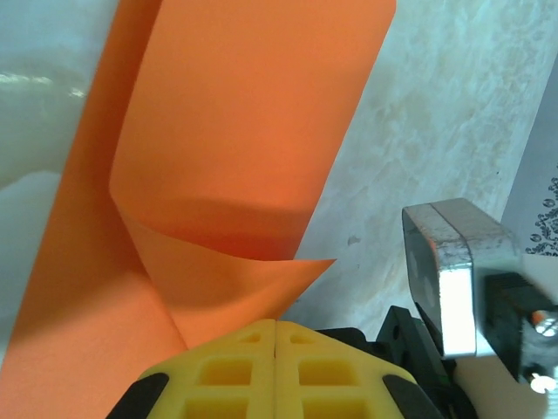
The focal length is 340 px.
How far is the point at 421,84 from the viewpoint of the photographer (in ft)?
0.64

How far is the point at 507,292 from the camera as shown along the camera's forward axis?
3.14 inches

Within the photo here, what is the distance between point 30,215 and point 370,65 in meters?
0.14

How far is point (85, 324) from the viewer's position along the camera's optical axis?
9.5 centimetres

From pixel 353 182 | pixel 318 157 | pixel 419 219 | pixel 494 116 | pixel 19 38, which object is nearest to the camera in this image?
pixel 19 38

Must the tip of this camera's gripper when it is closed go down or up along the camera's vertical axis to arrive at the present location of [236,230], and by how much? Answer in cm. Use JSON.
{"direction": "up", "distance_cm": 2.8}

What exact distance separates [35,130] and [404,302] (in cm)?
29.3

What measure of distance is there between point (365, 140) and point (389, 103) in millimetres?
25

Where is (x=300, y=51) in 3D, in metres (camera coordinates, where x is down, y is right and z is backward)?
(-0.056, 0.009, -0.120)

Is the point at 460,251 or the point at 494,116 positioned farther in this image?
the point at 494,116

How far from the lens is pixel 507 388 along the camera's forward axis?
0.11 meters

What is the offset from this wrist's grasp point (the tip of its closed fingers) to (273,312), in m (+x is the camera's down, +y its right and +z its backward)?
(0.008, -0.001, -0.052)

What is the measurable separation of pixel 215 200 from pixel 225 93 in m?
0.03

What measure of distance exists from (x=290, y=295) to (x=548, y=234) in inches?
22.87

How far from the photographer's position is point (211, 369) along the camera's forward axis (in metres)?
0.07

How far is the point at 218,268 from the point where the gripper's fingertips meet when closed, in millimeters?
34

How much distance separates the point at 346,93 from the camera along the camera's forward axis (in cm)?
14.6

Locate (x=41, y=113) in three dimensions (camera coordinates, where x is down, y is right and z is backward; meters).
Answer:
(-0.021, -0.050, -0.073)

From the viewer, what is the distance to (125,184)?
91mm

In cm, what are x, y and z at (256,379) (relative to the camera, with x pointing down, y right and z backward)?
(3.1, -0.3, -6.3)

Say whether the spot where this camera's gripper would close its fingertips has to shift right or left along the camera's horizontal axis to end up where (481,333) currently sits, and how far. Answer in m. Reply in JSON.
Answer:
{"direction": "right", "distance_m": 0.056}

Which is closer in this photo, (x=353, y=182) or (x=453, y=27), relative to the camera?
(x=353, y=182)

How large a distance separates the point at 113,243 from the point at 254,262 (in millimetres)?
50

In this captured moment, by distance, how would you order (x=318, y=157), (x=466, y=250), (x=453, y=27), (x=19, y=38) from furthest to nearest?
1. (x=453, y=27)
2. (x=318, y=157)
3. (x=466, y=250)
4. (x=19, y=38)

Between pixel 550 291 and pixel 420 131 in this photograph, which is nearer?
pixel 550 291

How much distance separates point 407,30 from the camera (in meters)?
0.17

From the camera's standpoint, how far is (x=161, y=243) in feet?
0.34
